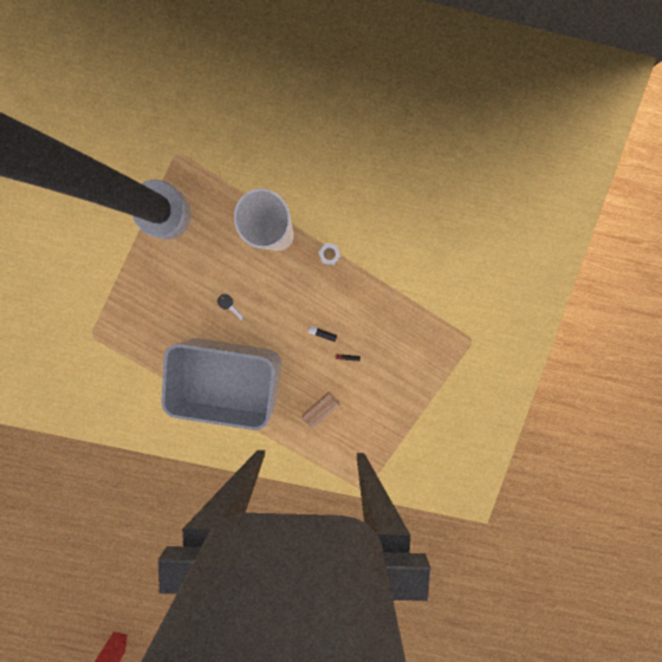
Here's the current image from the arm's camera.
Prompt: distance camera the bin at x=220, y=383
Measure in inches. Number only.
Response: 18.8

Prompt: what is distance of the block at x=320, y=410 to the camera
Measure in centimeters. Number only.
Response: 46.9

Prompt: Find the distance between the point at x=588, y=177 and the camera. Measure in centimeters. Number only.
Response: 41.8

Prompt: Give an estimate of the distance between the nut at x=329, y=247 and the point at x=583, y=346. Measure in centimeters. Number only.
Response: 144.7

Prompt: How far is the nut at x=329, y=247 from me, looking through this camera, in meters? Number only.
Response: 0.425

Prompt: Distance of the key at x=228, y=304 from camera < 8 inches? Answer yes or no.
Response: No

